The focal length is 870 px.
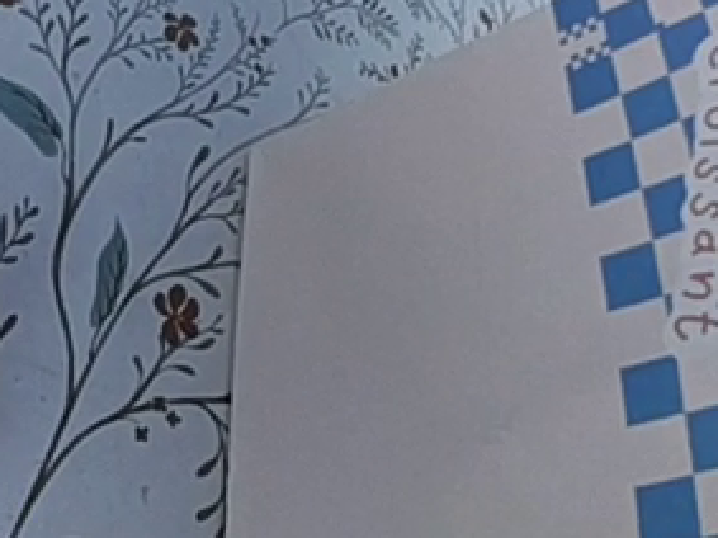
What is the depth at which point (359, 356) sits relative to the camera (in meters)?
0.200

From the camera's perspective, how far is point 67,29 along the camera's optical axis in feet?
0.701

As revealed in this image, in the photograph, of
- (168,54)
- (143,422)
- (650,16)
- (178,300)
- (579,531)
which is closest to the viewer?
(579,531)

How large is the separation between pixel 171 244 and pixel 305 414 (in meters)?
0.058

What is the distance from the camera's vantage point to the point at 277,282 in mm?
227

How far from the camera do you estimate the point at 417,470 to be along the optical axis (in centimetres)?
17.7

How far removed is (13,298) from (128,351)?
0.032m

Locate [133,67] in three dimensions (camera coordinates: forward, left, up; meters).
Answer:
(0.229, 0.063, 0.055)

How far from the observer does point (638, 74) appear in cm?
17.6

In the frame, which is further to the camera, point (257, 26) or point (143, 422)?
point (257, 26)

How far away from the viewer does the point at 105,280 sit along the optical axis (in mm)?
203

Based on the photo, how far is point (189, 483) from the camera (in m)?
0.204

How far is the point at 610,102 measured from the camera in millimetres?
178

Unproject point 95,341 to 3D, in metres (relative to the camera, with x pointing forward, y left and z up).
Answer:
(0.196, 0.061, -0.017)

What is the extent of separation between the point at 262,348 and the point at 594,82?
0.106 metres

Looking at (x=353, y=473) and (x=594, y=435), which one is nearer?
(x=594, y=435)

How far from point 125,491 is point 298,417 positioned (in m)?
0.044

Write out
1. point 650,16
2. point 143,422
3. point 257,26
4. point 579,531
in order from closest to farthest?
point 579,531, point 650,16, point 143,422, point 257,26

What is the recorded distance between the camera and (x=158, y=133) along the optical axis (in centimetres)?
22.9

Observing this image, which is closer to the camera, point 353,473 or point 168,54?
point 353,473

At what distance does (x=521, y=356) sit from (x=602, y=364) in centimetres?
1.8

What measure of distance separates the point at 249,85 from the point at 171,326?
88 millimetres

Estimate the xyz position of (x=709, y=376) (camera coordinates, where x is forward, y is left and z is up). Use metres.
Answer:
(0.143, -0.061, -0.020)
